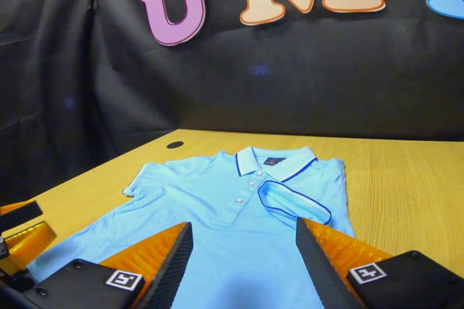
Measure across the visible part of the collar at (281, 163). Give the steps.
True size ≈ 14.9 cm
Edges: (236, 163), (309, 164)
Size in the image = √((309 - 236)² + (164 - 163)²) = 73 px
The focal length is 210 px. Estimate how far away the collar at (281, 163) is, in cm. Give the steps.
Depth = focal length × true size / size in the image = 210 × 14.9 / 73 = 42.9 cm
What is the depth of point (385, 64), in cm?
37.2
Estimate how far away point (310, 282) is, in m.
0.15
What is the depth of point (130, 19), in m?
0.60
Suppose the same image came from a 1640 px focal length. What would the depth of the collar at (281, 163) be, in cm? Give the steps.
Depth = focal length × true size / size in the image = 1640 × 14.9 / 73 = 334.7 cm
